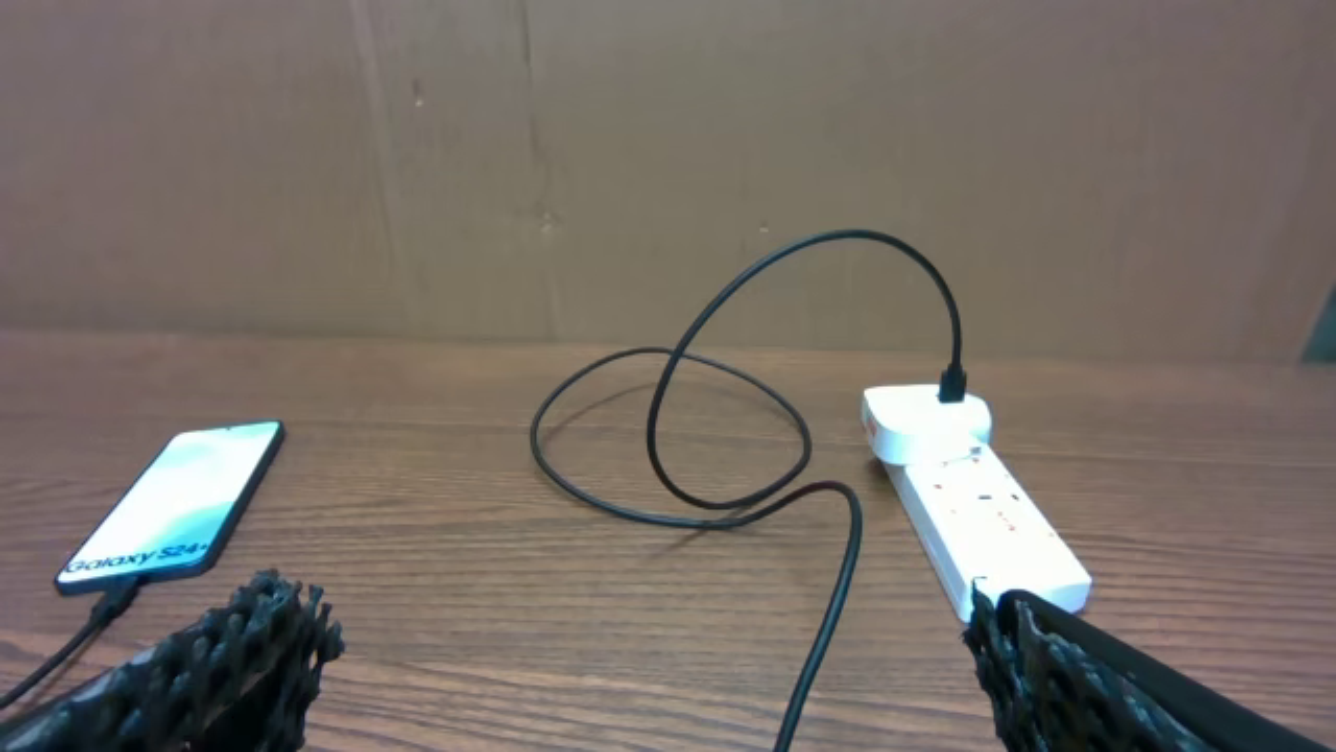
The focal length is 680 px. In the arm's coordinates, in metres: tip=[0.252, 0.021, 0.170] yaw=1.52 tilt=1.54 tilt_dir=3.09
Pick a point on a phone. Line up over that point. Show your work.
Phone: at (168, 502)
Where the gripper would land: below the picture
Offset right in the picture ≈ -0.306 m
Offset up in the picture ≈ 0.262 m
Picture right, in the arm's axes = (cos(yaw), sin(yaw)) = (cos(1.52), sin(1.52)) = (0.051, 0.999)
Picture up, in the arm's axes = (-sin(yaw), cos(yaw)) = (-0.999, 0.051)
Move = offset right * picture right + offset up * picture up = -0.306 * (0.051, 0.999) + 0.262 * (-0.999, 0.051) = (-0.277, -0.292) m
Target = tip + move = (0.252, 0.021) + (-0.277, -0.292) = (-0.025, -0.271) m
Distance to move = sqrt((-0.277)^2 + (-0.292)^2) = 0.402 m
Already lined up (within 0.02 m)? 0.402 >= 0.02, so no
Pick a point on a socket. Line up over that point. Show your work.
Socket: at (980, 512)
Where the gripper would land: below the picture
Offset right in the picture ≈ 0.167 m
Offset up in the picture ≈ 0.221 m
Picture right, in the arm's axes = (cos(yaw), sin(yaw)) = (cos(1.52), sin(1.52)) = (0.051, 0.999)
Picture up, in the arm's axes = (-sin(yaw), cos(yaw)) = (-0.999, 0.051)
Move = offset right * picture right + offset up * picture up = 0.167 * (0.051, 0.999) + 0.221 * (-0.999, 0.051) = (-0.212, 0.178) m
Target = tip + move = (0.252, 0.021) + (-0.212, 0.178) = (0.040, 0.199) m
Distance to move = sqrt((-0.212)^2 + 0.178^2) = 0.277 m
Already lined up (within 0.02 m)? 0.277 >= 0.02, so no
